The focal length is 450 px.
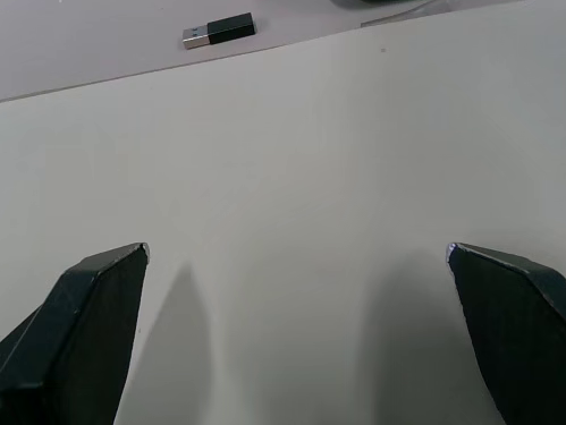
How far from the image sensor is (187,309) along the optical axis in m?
0.11

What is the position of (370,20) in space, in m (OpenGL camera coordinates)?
(0.038, 0.085, -0.205)

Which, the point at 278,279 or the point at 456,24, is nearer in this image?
the point at 278,279

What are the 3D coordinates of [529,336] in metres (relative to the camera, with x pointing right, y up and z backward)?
(0.040, -0.020, -0.073)

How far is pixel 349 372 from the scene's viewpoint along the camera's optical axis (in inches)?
3.77

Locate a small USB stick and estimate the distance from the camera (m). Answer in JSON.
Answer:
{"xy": [219, 31], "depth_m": 0.205}

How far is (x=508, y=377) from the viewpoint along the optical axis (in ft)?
0.25

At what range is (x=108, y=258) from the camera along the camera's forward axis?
0.274ft

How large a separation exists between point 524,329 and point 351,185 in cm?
6.5

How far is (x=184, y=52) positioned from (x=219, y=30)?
2.1 cm

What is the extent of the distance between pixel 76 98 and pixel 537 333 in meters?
0.19

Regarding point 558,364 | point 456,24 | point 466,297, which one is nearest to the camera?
point 558,364

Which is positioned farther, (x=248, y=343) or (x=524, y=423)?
(x=248, y=343)

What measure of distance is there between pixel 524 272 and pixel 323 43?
5.35 inches

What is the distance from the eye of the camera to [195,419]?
9.4cm

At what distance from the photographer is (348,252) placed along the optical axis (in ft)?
0.38

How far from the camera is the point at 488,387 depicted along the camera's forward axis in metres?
0.09

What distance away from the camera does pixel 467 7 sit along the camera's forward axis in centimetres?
18.8
